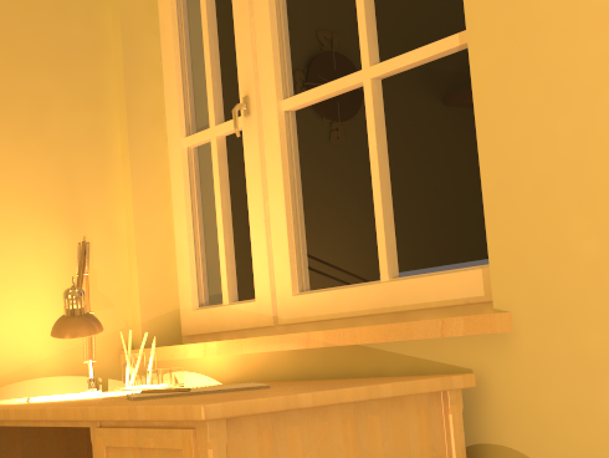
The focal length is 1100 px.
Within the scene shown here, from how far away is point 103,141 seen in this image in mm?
3536

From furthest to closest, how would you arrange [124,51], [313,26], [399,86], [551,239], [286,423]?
[124,51] → [313,26] → [399,86] → [551,239] → [286,423]

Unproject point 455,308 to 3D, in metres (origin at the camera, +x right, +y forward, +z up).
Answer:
(0.36, 2.59, -0.19)

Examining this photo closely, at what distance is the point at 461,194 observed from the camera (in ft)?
8.48

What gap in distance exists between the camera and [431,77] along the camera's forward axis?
2.66 m

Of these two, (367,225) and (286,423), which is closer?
(286,423)

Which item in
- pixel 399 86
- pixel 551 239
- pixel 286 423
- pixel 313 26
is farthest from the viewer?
pixel 313 26

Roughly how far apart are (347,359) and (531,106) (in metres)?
0.80

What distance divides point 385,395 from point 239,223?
4.17ft

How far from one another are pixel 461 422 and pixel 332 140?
0.96 metres

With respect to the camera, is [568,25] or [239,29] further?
[239,29]

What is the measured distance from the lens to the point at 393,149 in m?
2.77

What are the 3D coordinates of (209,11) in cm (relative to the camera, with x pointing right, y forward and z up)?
(-29, 343, 67)

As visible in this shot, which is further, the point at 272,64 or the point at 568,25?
the point at 272,64

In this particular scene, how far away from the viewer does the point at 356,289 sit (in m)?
2.84

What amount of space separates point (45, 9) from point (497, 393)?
1988 millimetres

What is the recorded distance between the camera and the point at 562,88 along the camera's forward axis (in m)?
2.16

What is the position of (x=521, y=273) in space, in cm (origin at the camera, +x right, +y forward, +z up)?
(44, 224, -9)

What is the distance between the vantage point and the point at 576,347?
213 centimetres

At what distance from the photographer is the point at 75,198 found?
3446 millimetres

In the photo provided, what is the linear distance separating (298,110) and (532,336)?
3.69 feet

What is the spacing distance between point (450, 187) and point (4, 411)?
117 cm

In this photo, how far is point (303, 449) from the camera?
2053 mm
